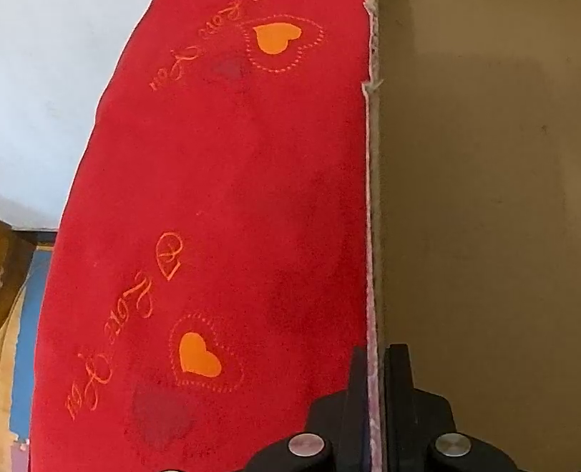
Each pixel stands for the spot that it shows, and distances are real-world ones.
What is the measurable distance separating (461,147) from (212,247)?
0.12m

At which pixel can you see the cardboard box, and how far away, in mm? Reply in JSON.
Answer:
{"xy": [526, 230], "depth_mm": 156}

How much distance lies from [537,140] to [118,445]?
0.750 feet

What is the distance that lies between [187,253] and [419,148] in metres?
0.11

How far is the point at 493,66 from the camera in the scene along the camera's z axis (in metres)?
0.18

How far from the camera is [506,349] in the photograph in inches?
5.71

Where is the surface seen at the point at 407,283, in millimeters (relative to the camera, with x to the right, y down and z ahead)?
(44, 18, 161)

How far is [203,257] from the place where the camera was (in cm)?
19.0

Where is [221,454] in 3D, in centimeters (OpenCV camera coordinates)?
(-3.1, 8.6, 16.0)

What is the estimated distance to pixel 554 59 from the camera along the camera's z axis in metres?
0.17

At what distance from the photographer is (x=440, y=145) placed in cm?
17.5

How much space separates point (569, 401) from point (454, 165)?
107mm

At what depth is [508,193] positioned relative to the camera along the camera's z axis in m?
0.16

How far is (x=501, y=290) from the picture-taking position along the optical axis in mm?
152

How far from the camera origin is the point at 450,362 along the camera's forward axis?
0.486ft
